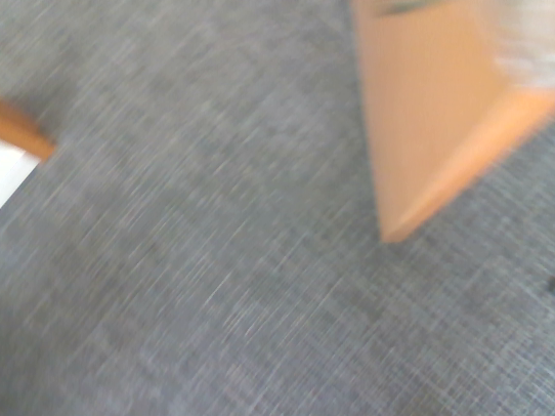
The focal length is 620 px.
1. Compute the norm of the vector from the point at (222, 409) to the point at (173, 156). Measure in meters. Digits only.
0.469
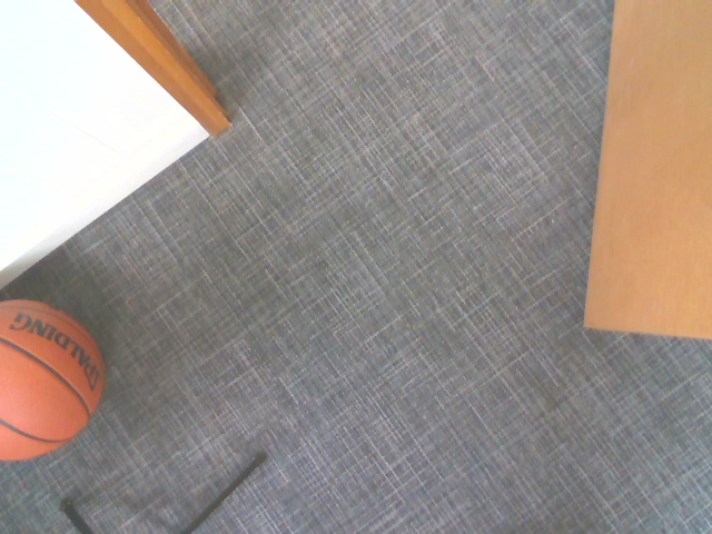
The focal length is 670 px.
2. Compute the norm of the vector from the point at (520, 67) to the point at (500, 230). Measure in meters. Digits only.
0.265
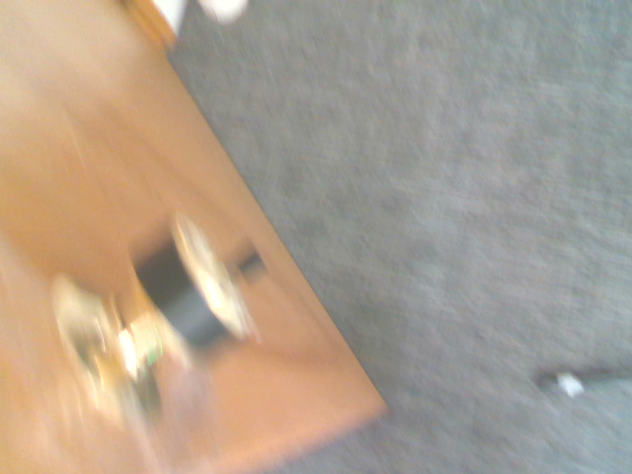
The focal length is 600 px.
3. Compute the norm of the vector from the point at (412, 261) to the point at (425, 118). Measure in meters. Digits only.
0.290
